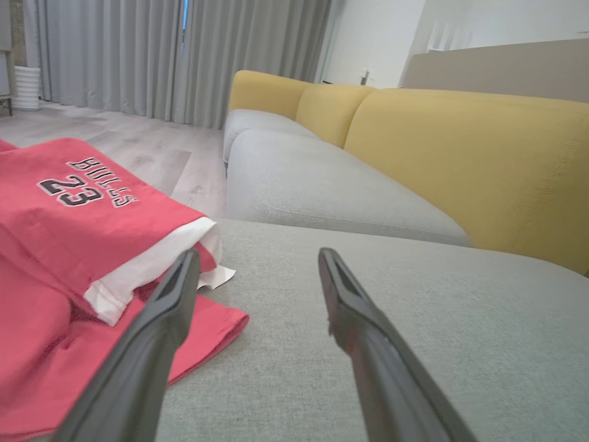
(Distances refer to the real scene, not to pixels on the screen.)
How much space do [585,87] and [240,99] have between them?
7.478 ft

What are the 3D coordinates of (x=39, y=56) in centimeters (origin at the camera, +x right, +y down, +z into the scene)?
(-259.1, -170.2, 275.5)

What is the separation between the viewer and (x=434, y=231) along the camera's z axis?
73.9 cm

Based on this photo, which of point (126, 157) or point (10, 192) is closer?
point (10, 192)

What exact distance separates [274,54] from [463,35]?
2.081 m

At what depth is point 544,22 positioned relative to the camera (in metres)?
1.355

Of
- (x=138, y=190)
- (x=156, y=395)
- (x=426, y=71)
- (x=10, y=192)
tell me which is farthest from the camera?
(x=426, y=71)

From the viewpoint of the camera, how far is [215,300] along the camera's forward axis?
0.812ft

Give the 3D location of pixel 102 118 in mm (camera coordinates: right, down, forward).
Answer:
(-1810, -972, 2654)

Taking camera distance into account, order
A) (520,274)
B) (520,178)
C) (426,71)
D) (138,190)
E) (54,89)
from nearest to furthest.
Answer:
1. (138,190)
2. (520,274)
3. (520,178)
4. (426,71)
5. (54,89)

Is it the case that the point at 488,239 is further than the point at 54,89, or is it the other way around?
the point at 54,89

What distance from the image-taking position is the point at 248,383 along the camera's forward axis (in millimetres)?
188

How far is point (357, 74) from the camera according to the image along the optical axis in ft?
7.911

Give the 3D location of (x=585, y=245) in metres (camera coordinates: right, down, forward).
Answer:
(0.701, 0.061, 0.779)

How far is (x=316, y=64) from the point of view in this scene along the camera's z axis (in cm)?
346.2

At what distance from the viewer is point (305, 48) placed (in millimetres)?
3366

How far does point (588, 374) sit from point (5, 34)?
11.921 feet

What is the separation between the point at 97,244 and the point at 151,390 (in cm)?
16.7

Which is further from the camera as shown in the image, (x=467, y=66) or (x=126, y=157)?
(x=126, y=157)

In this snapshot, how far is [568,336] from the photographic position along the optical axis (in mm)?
342

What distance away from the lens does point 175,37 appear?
303.3 centimetres

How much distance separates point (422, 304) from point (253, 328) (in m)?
0.185

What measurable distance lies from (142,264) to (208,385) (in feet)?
0.316
